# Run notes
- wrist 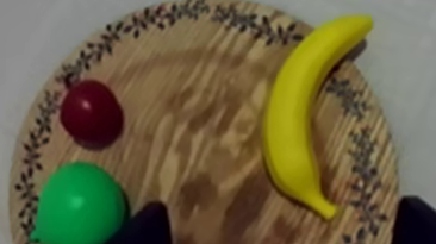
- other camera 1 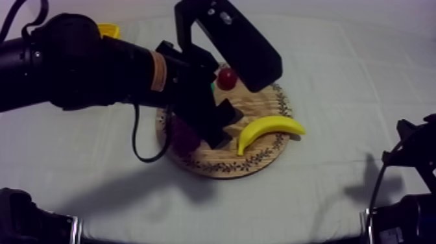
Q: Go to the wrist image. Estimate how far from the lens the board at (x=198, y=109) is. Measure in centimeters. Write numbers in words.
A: thirty-eight centimetres
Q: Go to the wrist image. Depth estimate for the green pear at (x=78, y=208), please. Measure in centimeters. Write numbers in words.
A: thirty-two centimetres
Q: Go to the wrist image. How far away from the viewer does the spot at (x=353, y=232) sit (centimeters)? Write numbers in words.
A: thirty-one centimetres
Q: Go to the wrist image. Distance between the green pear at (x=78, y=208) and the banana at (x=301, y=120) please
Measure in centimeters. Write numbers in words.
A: seventeen centimetres
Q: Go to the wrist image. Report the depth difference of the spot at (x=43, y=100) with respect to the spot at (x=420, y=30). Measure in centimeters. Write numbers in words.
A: six centimetres
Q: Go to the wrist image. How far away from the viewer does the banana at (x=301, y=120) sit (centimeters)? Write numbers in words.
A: thirty-two centimetres
